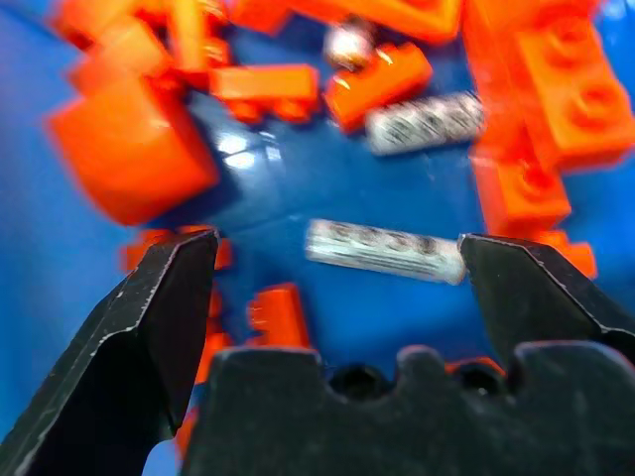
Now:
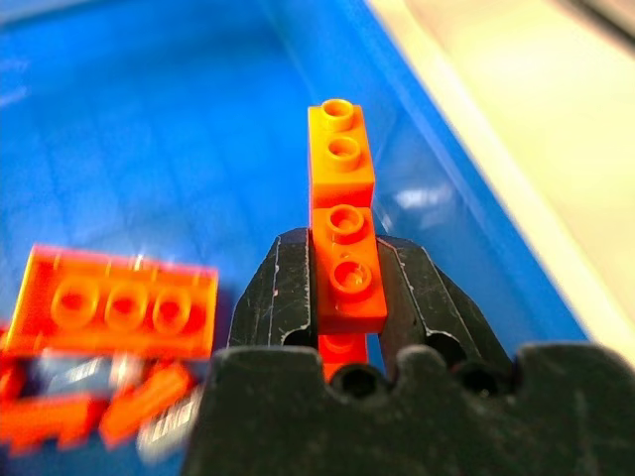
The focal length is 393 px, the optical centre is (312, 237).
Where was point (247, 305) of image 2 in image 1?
on the gripper
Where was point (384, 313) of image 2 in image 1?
moved
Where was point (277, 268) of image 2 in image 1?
on the gripper
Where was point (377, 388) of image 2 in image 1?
on the gripper
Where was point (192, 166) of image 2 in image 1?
out of view
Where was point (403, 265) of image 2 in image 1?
on the gripper
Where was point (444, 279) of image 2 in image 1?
on the gripper
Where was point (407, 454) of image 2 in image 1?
on the gripper
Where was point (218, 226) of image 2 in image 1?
out of view
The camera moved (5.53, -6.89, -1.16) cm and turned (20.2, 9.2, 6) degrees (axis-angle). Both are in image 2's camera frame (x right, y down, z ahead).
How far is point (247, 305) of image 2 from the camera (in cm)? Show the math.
In image 1: it moves with the camera, so can't triangulate
Estimated depth ≈ 7.0 cm
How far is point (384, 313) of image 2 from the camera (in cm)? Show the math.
In image 1: it moved, so can't triangulate
Estimated depth ≈ 8.7 cm
